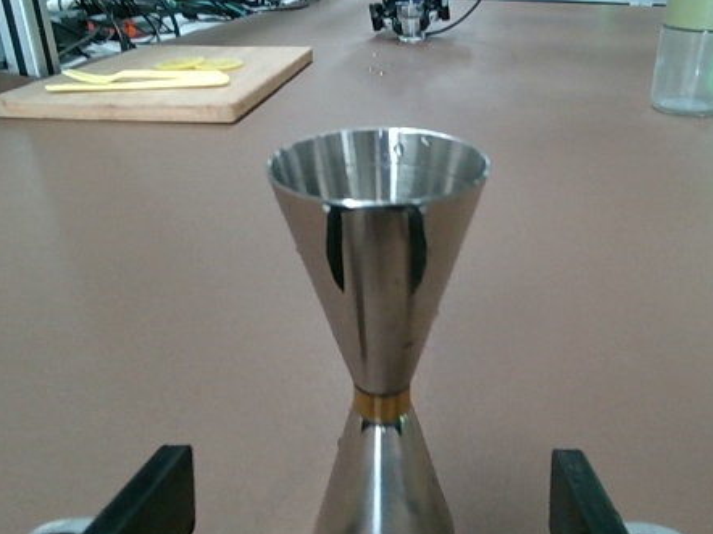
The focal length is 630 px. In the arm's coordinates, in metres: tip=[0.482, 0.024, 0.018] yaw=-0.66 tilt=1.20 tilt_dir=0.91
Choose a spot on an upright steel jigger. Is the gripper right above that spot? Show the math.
Upright steel jigger: at (379, 365)
Going straight down, the gripper lands at: (374, 460)
Offset right in the image ≈ 0.003 m
Offset up in the image ≈ -0.008 m (measured in the arm's xy plane; from this camera angle, the point appears above the landing spot)
Image right, in the arm's axes = (cos(yaw), sin(yaw)) = (cos(-0.66), sin(-0.66)) = (0.790, -0.613)
Image up, in the arm's axes = (-sin(yaw), cos(yaw)) = (0.613, 0.790)
Move = offset right × image right + offset up × image up = 0.003 × (0.790, -0.613) + (-0.008) × (0.613, 0.790) = (-0.003, -0.008) m
New position = tip + move = (0.482, 0.024) + (-0.003, -0.008) = (0.479, 0.016) m
Distance to move = √((-0.003)² + (-0.008)²) = 0.009 m
Lined up (within 0.02 m)? 0.009 < 0.02, so yes
